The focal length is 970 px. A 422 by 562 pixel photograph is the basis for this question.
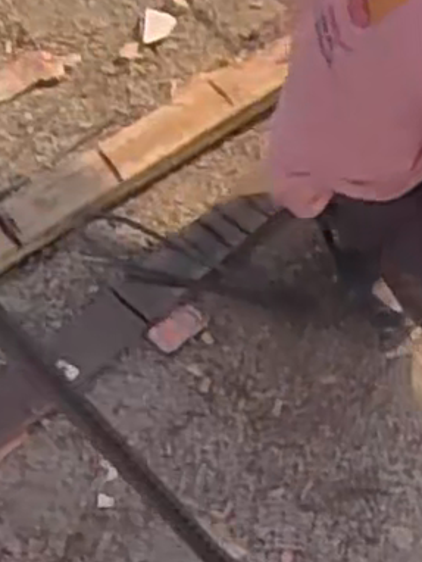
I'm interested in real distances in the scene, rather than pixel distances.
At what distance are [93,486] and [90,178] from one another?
538mm

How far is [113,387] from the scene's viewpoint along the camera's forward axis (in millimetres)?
1494

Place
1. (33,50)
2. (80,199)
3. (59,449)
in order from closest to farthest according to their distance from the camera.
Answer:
(59,449), (80,199), (33,50)

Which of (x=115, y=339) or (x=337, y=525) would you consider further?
(x=115, y=339)

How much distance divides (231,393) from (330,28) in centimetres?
58.8

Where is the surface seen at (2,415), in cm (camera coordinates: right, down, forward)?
(-31.8, 20.5, 146.1)

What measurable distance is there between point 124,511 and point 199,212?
54.9 cm

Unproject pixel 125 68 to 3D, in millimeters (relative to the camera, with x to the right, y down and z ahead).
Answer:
(-161, -397, 1858)

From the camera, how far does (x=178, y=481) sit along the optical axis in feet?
4.57

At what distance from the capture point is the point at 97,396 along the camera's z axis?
1.49 metres

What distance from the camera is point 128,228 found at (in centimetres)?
164.0

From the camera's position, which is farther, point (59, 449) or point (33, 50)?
point (33, 50)

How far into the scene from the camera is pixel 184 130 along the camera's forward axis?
1.70 metres

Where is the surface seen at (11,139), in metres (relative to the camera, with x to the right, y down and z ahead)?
(-0.361, -0.255, 1.761)

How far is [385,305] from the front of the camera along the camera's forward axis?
153.8 centimetres

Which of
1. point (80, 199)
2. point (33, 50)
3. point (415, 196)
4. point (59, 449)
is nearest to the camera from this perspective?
point (415, 196)

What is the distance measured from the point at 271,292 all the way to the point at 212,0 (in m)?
0.69

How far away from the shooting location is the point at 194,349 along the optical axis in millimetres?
1520

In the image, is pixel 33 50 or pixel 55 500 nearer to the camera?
pixel 55 500

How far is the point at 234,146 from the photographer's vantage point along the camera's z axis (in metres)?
1.73

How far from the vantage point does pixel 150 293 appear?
156.6 cm

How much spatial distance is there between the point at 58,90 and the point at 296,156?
0.64 m

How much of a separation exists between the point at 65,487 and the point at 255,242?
1.694 feet
